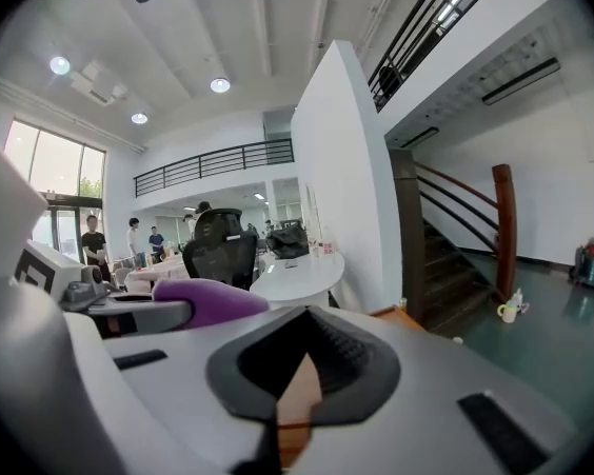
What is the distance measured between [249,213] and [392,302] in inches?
196.03

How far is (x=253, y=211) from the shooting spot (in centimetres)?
506.8

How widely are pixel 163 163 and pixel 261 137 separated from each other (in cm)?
355.3

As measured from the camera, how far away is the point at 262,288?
2.071 feet

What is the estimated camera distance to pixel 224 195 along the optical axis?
484.0cm

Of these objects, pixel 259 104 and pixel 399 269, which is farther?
pixel 259 104

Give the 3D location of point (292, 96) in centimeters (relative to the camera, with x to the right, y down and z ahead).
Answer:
(-21.7, -468.4, 416.0)

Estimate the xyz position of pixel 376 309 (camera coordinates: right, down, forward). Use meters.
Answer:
(0.389, 0.361, 0.702)

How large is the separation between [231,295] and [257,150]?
5.25 metres

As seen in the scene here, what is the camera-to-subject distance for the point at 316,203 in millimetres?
2039

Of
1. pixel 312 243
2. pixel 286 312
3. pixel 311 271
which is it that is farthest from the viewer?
pixel 312 243

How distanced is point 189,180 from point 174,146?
1421mm

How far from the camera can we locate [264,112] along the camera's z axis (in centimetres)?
427.1

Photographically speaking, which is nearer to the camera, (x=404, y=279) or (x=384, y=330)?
(x=384, y=330)

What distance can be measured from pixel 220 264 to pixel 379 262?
79.9cm

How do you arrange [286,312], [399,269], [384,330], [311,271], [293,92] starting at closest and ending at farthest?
[384,330]
[286,312]
[399,269]
[311,271]
[293,92]

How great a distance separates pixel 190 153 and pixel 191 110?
1.70 m

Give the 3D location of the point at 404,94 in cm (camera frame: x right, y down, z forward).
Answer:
(157.8, -210.1, 150.6)

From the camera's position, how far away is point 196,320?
14.0 centimetres

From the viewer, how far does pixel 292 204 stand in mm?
5062

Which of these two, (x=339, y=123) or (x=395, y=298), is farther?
(x=339, y=123)

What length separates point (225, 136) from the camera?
169.30 inches

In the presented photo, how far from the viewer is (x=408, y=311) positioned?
630mm
